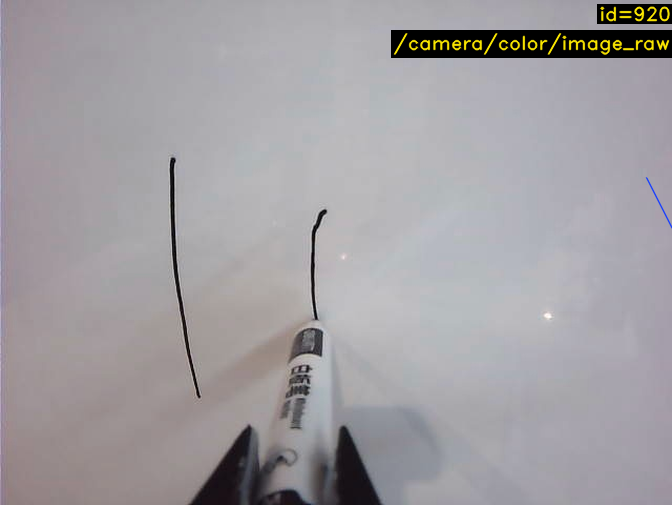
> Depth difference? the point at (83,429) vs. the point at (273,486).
by 22.8 cm
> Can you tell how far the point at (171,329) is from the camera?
It's about 27.3 cm away.
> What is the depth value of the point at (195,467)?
Approximately 28.2 cm.
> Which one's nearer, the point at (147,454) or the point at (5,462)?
Closer: the point at (147,454)
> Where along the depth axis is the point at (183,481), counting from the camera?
The camera is 29.0 cm from the point at (183,481).
